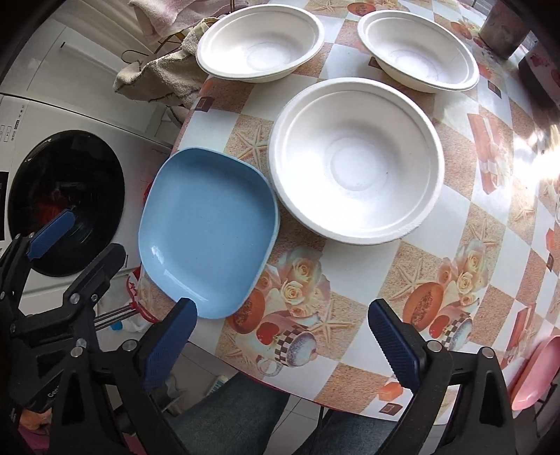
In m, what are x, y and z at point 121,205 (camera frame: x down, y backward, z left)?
(-0.111, -0.564, 0.528)

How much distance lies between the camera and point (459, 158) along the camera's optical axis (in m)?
0.156

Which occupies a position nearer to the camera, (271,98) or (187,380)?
(271,98)

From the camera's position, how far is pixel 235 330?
9.15 inches

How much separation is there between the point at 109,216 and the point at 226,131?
587 mm

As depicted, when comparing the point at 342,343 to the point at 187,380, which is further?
the point at 187,380

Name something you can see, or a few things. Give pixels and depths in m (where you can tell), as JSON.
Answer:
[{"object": "pink plate", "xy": [535, 373]}, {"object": "counter", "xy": [437, 252], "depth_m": 0.173}, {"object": "washing machine door", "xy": [66, 201]}, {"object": "white bowl", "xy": [357, 159]}]

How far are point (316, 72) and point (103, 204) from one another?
0.671 m

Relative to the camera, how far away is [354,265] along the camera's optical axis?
19.4 cm

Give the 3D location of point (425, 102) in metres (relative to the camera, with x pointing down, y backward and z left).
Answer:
(-0.147, -0.159, -0.155)

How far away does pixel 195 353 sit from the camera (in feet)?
2.595

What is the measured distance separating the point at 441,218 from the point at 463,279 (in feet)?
0.238

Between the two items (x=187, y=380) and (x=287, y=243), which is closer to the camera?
(x=287, y=243)

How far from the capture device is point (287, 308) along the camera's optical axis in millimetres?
215

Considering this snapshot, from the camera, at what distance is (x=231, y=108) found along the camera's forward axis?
0.215 metres

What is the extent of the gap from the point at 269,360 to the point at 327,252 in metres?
0.145

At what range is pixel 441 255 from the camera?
17.2 centimetres

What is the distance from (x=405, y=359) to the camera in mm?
65
